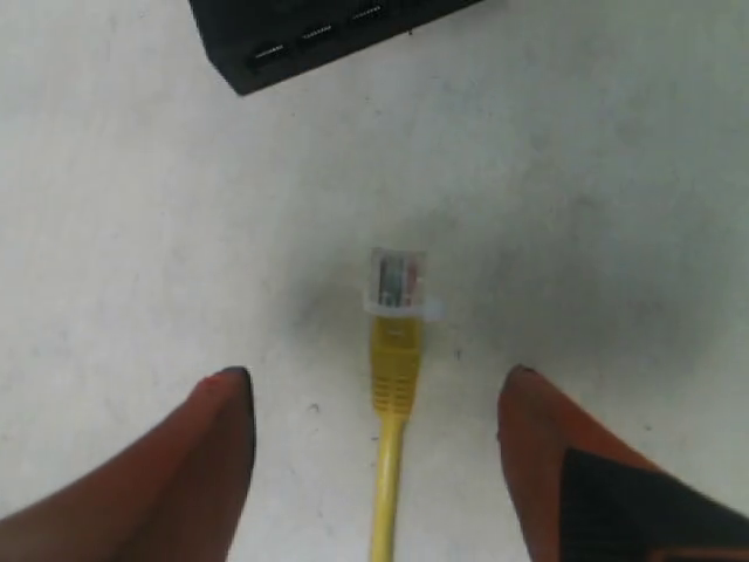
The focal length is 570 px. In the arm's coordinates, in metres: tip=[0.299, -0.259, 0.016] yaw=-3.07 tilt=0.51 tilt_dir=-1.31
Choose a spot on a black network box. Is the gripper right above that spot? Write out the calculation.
Black network box: at (261, 43)
Where the gripper would land: (385, 401)
Error right in the picture ≈ -0.031 m
Error up in the picture ≈ 0.086 m
Picture right, in the arm's axes = (cos(yaw), sin(yaw)) = (cos(-3.07), sin(-3.07)) = (-0.997, -0.072)
Picture up, in the arm's axes = (-sin(yaw), cos(yaw)) = (0.072, -0.997)
Move = error right · picture right + error up · picture up = -0.031 · (-0.997, -0.072) + 0.086 · (0.072, -0.997) = (0.037, -0.084) m
Target = tip + move = (0.299, -0.259) + (0.037, -0.084) = (0.336, -0.343) m
Distance to move = √(0.037² + (-0.084)²) = 0.092 m
Lined up (within 0.02 m)? 0.092 ≥ 0.02, so no
